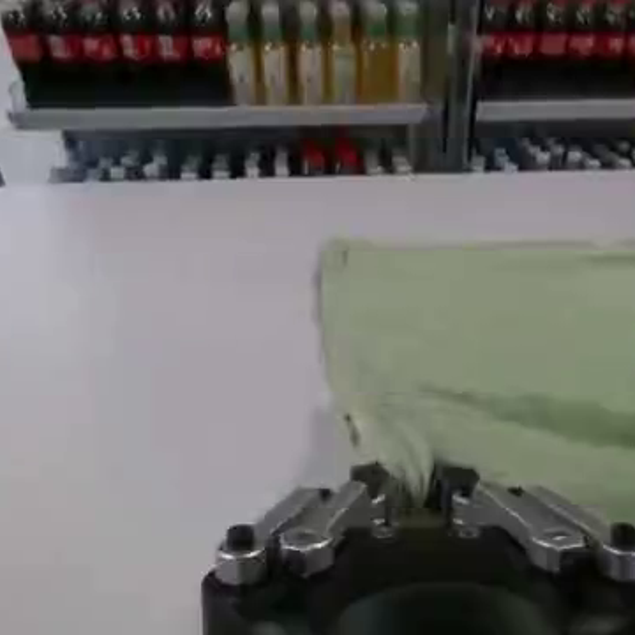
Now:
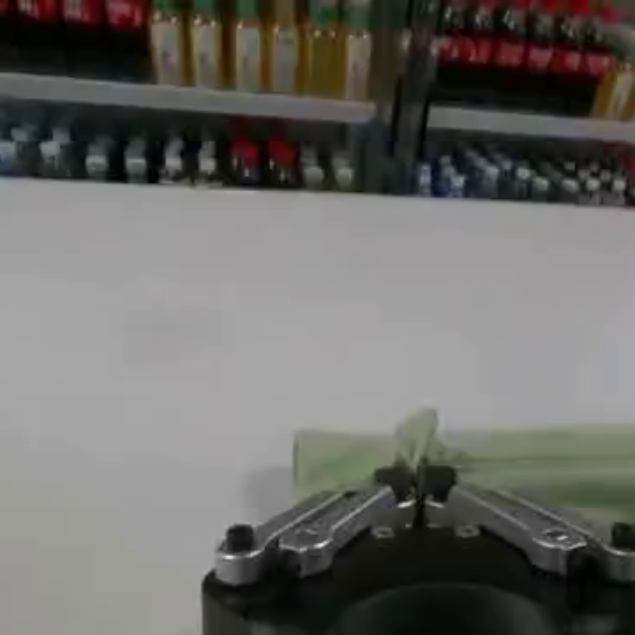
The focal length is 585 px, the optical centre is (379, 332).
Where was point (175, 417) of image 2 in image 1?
[257, 319]
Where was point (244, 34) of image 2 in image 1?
[307, 54]
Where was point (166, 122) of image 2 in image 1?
[246, 140]
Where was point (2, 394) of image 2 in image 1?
[145, 309]
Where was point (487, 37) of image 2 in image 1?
[529, 31]
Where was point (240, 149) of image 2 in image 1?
[309, 155]
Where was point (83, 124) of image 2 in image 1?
[177, 148]
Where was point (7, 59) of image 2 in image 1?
[116, 97]
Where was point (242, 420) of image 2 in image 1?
[302, 320]
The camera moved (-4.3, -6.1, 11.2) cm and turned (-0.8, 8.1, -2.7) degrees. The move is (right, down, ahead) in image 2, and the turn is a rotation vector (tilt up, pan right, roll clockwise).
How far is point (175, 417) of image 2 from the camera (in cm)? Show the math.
Same point in image 1: (257, 319)
Lens distortion: small
Without the rotation = (257, 319) rotated by (0.8, -8.1, 2.7) degrees = (168, 302)
Disparity in y = 302 − 417 = -115 px
Pixels from centre = 302 − 332 = -30 px
Depth = (focal length × move down − pixels from centre × move ahead) / disparity = (585 × (-6.1) − (-30) × 11.2) / (-115) = (-3568.5 − (-336)) / (-115) = -3232.5 / (-115) = 28.1 cm
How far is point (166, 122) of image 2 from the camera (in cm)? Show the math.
Same point in image 1: (246, 140)
Lens distortion: small
Without the rotation = (246, 140) rotated by (0.8, -8.1, 2.7) degrees = (165, 114)
Disparity in y = 114 − 122 = -8 px, too small to triangulate
Estimated depth ≈ 133.1 cm
